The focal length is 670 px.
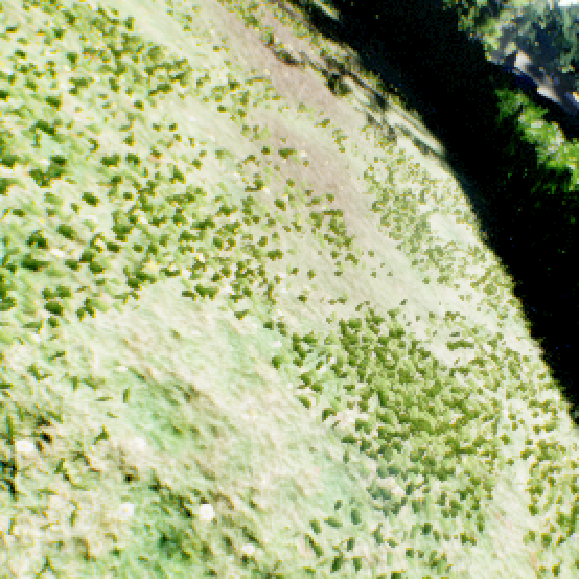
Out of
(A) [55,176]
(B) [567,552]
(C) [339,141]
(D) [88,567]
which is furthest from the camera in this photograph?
(C) [339,141]

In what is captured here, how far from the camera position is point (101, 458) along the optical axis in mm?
3812

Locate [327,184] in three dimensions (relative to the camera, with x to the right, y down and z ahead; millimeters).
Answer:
(569, -1372, 9163)

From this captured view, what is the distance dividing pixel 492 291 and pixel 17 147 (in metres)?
7.37

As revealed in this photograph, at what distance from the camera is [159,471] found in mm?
3942

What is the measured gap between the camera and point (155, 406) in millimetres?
4222

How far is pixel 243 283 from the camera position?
18.7ft

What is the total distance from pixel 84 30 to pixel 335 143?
14.4 feet

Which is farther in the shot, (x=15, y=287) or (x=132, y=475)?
(x=15, y=287)

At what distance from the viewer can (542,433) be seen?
7.49 metres

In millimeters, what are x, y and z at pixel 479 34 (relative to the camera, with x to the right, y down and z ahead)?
(20832, -27243, 71847)

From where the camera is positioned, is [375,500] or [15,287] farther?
[375,500]

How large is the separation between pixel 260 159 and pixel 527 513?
16.4 ft

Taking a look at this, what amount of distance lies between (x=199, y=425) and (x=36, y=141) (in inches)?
101

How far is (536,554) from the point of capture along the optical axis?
18.2 feet

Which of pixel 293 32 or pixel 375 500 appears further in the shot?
pixel 293 32

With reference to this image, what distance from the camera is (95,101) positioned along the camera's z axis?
6601 mm

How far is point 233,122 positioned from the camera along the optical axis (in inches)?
340

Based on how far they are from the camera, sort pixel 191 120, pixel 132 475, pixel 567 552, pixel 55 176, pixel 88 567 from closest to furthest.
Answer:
pixel 88 567, pixel 132 475, pixel 55 176, pixel 567 552, pixel 191 120

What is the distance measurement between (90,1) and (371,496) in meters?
7.21

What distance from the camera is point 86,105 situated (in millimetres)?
6552

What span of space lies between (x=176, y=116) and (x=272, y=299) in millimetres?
2927

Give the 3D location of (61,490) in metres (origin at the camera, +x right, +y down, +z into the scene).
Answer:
(-1.14, 1.06, 3.65)
